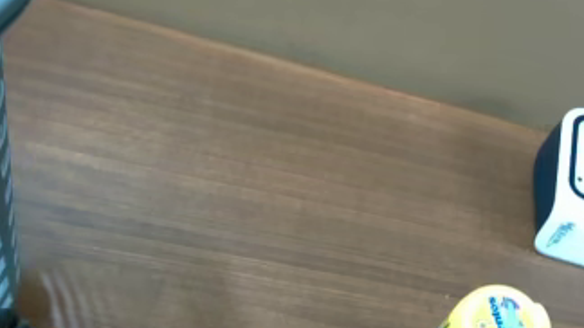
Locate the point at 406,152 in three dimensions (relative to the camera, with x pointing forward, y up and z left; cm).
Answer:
(58.0, 1.2, -11.5)

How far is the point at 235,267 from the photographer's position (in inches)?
18.57

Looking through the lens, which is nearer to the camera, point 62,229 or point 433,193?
point 62,229

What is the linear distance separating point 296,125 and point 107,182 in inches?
7.30

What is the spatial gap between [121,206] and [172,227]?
4.6 cm

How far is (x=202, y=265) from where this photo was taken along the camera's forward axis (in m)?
0.469

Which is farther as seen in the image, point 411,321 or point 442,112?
point 442,112

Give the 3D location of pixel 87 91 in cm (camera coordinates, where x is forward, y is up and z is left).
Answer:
(56.4, 7.0, 19.3)

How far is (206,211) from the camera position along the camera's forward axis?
0.501 metres

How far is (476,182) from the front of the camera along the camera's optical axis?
0.571 meters

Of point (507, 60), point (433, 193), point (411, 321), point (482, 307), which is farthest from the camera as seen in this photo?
point (507, 60)

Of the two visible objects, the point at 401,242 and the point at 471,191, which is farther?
the point at 471,191

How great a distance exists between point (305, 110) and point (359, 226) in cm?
14.1

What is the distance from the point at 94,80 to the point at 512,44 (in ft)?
1.375

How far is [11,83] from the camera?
55.3 centimetres

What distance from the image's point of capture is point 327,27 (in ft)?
2.013

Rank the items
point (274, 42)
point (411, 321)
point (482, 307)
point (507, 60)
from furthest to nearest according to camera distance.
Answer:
point (274, 42) > point (507, 60) > point (411, 321) > point (482, 307)

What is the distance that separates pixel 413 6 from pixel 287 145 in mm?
189

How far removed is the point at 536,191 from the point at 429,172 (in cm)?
10.2

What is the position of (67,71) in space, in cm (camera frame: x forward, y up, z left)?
(57.5, 9.1, 21.7)

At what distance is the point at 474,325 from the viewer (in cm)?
36.6

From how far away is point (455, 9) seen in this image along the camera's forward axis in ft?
1.861

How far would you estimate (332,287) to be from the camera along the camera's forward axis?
474mm
